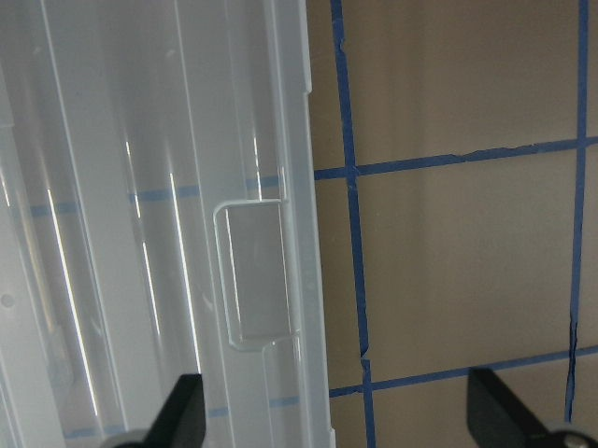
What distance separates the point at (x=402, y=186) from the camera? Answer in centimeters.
around 43.1 centimeters

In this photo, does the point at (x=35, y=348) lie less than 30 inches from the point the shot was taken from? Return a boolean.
true

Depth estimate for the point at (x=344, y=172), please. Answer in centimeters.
around 42.2 centimeters

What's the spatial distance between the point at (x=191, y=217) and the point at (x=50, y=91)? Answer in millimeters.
around 162 millimeters

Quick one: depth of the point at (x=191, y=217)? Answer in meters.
around 0.417 meters

